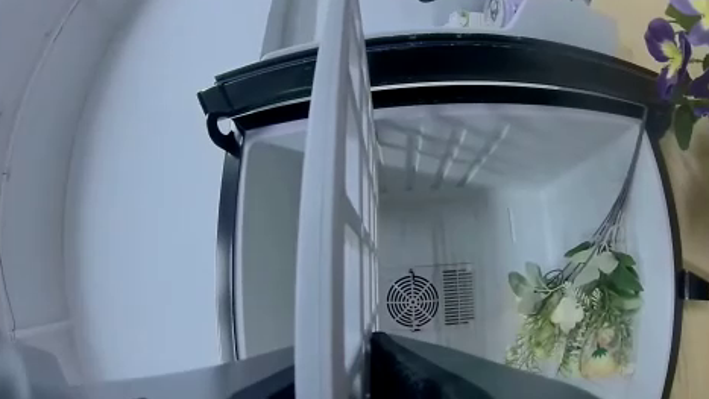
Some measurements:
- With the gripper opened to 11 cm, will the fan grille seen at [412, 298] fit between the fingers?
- Yep
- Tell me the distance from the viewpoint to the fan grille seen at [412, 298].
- 14.2 in
